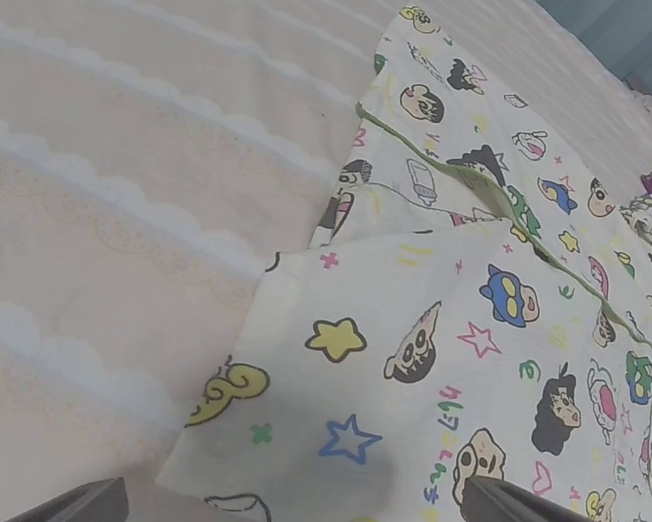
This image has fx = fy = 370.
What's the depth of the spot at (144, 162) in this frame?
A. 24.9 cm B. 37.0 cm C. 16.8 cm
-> C.
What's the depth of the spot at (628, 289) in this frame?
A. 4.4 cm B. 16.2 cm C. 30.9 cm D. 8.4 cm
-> C.
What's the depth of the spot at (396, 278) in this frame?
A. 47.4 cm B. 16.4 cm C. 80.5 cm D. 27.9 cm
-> B.
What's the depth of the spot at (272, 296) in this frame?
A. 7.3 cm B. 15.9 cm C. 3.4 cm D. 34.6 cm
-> B.
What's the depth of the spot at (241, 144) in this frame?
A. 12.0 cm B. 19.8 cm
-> B.
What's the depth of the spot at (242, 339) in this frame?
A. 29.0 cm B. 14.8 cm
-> B.
